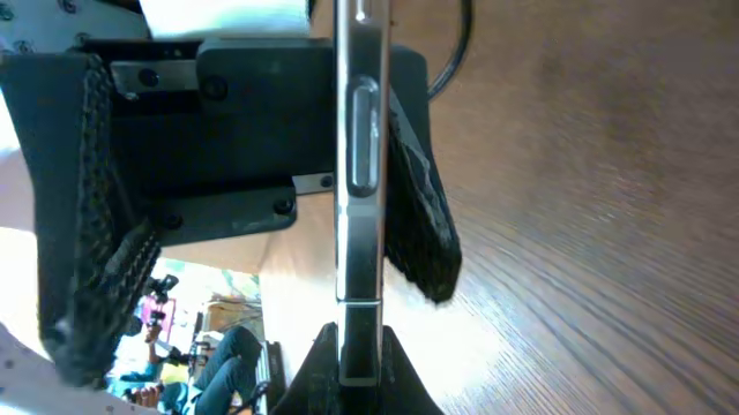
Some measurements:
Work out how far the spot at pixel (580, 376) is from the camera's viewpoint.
153 mm
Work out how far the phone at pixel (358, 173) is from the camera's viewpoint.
67 mm
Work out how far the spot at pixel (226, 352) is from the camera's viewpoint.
1310 mm
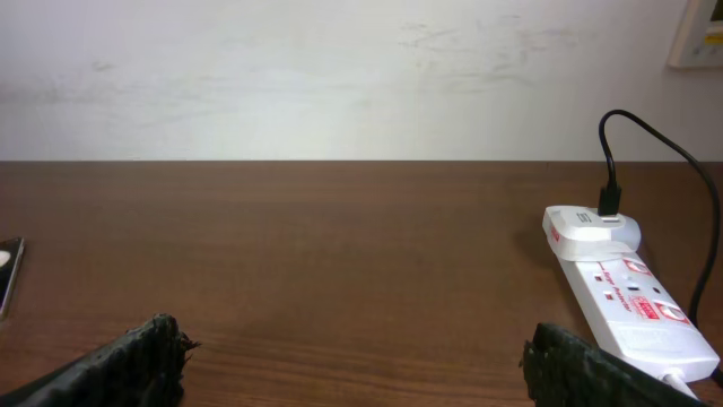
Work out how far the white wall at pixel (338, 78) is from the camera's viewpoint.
578 mm
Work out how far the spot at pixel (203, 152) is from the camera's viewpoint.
674 mm
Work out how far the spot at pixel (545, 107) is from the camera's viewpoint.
553 mm
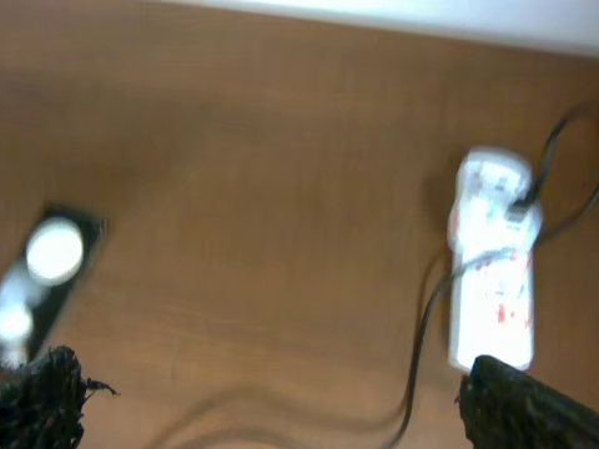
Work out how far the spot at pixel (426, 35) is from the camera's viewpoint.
511 mm
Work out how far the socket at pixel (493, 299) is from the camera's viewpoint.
368 mm
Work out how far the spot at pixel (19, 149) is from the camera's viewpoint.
433 mm
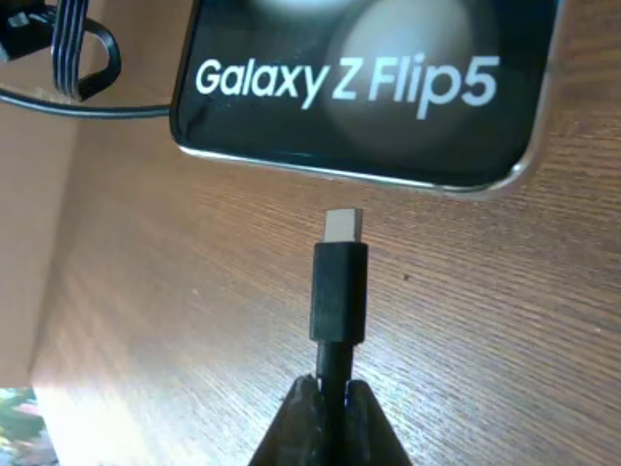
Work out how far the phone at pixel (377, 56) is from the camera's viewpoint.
78 mm
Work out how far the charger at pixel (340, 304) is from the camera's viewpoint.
97 mm
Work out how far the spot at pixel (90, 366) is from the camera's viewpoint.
553 mm
